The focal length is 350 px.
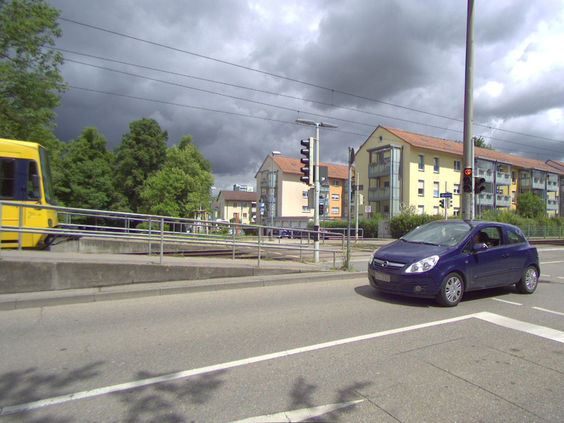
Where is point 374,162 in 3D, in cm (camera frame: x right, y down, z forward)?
(1010, -516, 3735)

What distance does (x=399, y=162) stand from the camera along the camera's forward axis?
36.4 metres

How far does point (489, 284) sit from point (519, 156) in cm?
5942

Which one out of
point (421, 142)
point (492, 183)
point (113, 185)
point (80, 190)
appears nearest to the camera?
point (421, 142)

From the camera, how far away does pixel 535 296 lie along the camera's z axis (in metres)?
6.50

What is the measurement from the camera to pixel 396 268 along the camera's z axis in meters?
6.67

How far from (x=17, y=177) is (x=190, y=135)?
161 ft

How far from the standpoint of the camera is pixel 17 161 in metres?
10.5

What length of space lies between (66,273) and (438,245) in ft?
22.1

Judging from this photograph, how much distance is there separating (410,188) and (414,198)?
119 cm

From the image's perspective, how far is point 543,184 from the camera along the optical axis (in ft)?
153

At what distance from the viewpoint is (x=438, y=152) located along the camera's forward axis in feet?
125

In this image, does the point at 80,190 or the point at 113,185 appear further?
the point at 113,185

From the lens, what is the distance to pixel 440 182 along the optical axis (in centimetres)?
3827

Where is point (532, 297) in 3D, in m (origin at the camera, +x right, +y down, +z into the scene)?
(4.85, 1.60, 6.46)

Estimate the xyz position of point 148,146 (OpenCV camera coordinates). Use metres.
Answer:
(-21.08, -9.98, 56.36)

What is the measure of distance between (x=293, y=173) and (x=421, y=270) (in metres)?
58.8

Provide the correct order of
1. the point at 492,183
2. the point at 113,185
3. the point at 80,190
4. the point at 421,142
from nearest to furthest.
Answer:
the point at 421,142 < the point at 492,183 < the point at 80,190 < the point at 113,185

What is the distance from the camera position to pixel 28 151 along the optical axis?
10608 mm

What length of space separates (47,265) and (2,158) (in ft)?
20.5

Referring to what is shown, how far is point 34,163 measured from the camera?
10689mm

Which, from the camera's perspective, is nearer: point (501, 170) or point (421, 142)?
point (421, 142)

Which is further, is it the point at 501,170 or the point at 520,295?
the point at 501,170
